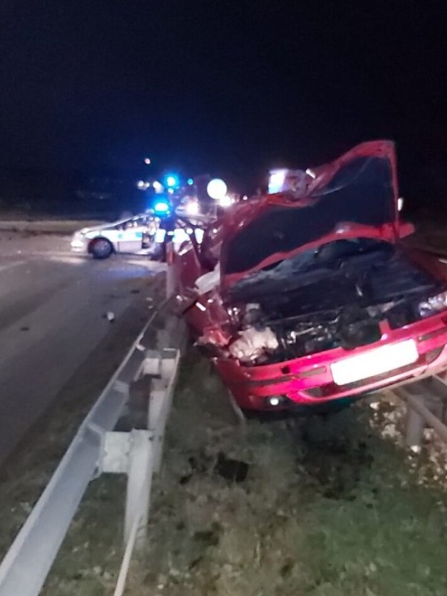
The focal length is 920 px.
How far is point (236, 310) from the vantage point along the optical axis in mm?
6953

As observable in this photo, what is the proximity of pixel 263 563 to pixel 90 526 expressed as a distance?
4.02 ft

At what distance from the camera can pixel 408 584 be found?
438cm

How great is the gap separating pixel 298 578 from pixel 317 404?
1937 mm

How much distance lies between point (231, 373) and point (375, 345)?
1065mm

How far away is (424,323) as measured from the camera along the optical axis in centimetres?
641

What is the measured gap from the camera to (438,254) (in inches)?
1278

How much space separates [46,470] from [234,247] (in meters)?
2.66

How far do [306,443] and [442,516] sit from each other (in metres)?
1.82

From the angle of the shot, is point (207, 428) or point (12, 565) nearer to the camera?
point (12, 565)

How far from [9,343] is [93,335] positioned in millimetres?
1324

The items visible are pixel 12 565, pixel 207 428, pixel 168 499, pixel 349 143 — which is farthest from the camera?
pixel 349 143

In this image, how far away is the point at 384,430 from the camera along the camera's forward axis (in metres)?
7.16

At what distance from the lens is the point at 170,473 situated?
20.5 ft

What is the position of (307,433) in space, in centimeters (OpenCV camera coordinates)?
(66, 106, 715)

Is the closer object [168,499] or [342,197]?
[168,499]

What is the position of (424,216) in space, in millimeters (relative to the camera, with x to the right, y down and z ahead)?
(10835, -4397, 48962)

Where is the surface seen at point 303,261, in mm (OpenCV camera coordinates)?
(718, -330, 8232)

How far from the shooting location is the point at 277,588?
14.7 feet

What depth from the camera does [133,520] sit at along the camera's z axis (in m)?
4.58

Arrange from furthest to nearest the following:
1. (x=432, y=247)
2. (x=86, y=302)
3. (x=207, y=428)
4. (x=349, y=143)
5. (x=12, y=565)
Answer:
(x=349, y=143) > (x=432, y=247) > (x=86, y=302) > (x=207, y=428) > (x=12, y=565)

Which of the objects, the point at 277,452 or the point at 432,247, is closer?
the point at 277,452

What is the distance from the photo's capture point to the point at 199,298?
27.0ft
